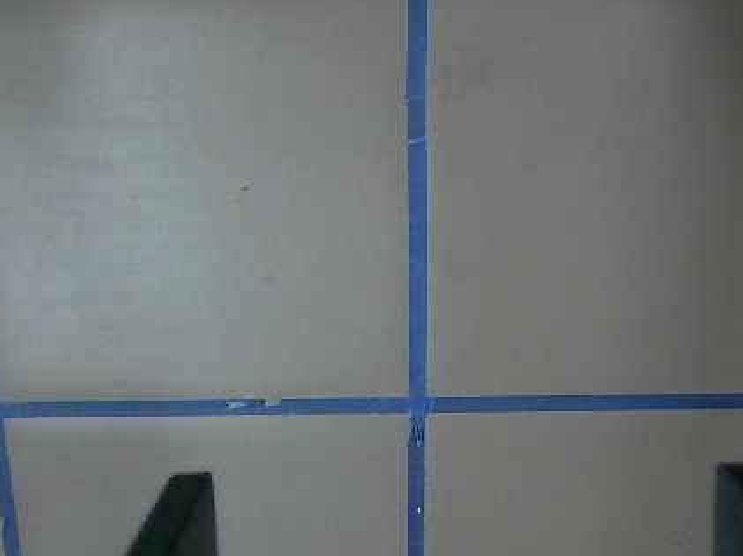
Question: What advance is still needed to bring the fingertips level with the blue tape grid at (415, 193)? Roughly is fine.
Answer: ~0.28 meters.

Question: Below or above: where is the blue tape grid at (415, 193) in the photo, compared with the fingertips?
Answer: Above.

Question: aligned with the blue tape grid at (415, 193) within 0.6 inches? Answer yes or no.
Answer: No.

